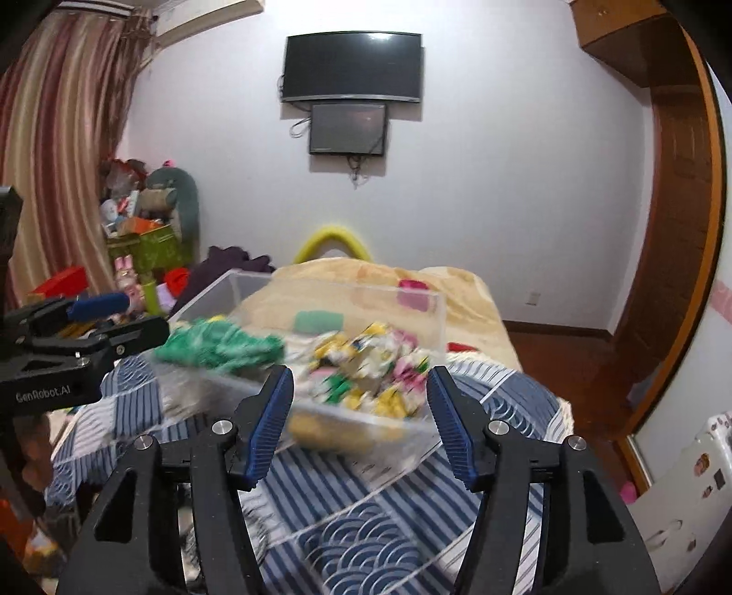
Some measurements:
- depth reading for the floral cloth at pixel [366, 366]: 0.19 m
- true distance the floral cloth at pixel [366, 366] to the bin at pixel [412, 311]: 0.12 m
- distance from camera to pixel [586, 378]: 1.26 m
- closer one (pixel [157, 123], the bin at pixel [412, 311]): the bin at pixel [412, 311]
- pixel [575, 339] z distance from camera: 1.60 m
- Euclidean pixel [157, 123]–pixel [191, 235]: 0.91 m
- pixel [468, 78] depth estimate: 1.05 m
